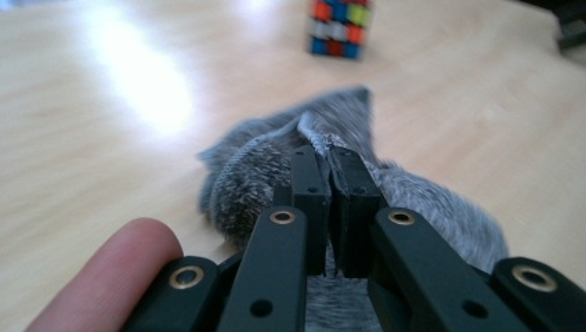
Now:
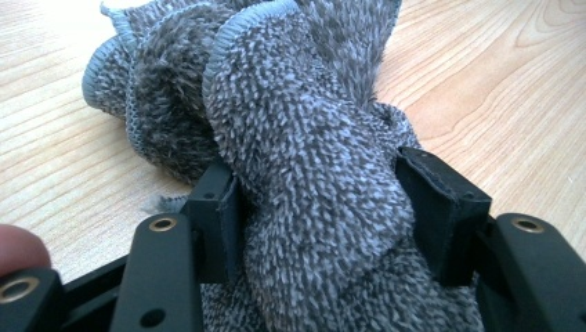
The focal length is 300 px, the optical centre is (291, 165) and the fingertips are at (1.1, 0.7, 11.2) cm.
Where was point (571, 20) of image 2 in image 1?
[520, 104]
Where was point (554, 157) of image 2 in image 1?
[510, 205]
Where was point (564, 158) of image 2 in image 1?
[517, 206]
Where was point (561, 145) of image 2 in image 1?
[515, 197]
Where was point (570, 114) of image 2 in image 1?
[521, 174]
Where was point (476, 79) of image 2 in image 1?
[447, 152]
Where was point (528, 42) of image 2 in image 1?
[486, 122]
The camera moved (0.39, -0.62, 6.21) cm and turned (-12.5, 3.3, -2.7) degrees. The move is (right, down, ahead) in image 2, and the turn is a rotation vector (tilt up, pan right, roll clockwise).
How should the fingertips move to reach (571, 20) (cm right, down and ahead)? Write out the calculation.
Match in image 1: (520, 104)
Lens distortion: small
With the camera's turn undone = (520, 104) rotated by (12.5, -3.3, 2.7) degrees = (512, 47)
Disparity in x = 512 − 571 = -59 px
Pixels from centre = 512 − 291 = 221 px
Depth = (focal length × move right − pixels from centre × move ahead) ÷ disparity = (300 × 0.39 − 221 × 6.21) ÷ (-59) = (117 − 1372.41) ÷ (-59) = -1255.41 ÷ (-59) = 21.3 cm
Right of the camera = (x − centre x) × depth ÷ focal length = (571 − 291) × 21.3 ÷ 300 = 19.9 cm
Down from the camera = (y − centre y) × depth ÷ focal length = (20 − 165) × 21.3 ÷ 300 = -10.3 cm
From the fingertips = (right, down, depth) − fingertips = (19.9, -10.3, 21.3) − (1.1, 0.7, 11.2) = (18.8, -11.0, 10.1) cm
Between the fingers? no
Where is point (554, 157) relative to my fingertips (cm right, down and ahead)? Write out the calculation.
Match in image 1: (510, 205)
Lens distortion: small
With the camera's turn undone = (510, 205) rotated by (12.5, -3.3, 2.7) degrees = (482, 148)
Disparity in x = 482 − 554 = -72 px
Pixels from centre = 482 − 291 = 191 px
Depth = (focal length × move right − pixels from centre × move ahead) ÷ disparity = (300 × 0.39 − 191 × 6.21) ÷ (-72) = (117 − 1186.11) ÷ (-72) = -1069.11 ÷ (-72) = 14.8 cm
Right of the camera = (x − centre x) × depth ÷ focal length = (554 − 291) × 14.8 ÷ 300 = 13.0 cm
Down from the camera = (y − centre y) × depth ÷ focal length = (157 − 165) × 14.8 ÷ 300 = -0.4 cm
From the fingertips = (right, down, depth) − fingertips = (13.0, -0.4, 14.8) − (1.1, 0.7, 11.2) = (11.9, -1.1, 3.6) cm
Between the fingers? no
